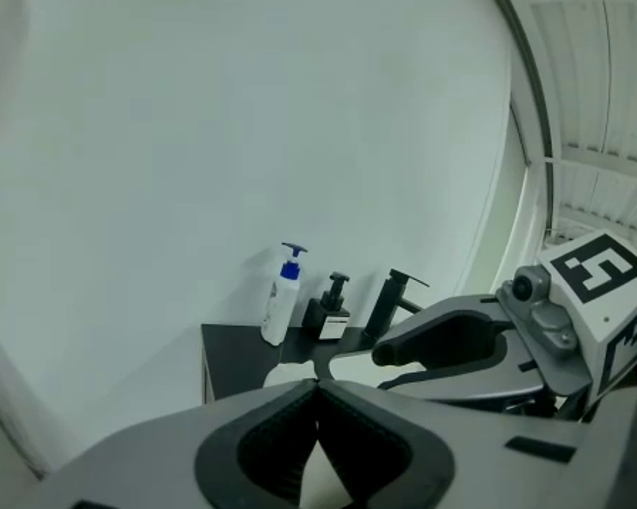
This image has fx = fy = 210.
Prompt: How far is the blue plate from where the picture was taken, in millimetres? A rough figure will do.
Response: Not in the image

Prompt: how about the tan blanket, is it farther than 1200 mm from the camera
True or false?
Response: Tan blanket not visible

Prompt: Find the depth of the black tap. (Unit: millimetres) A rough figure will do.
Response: 492 mm

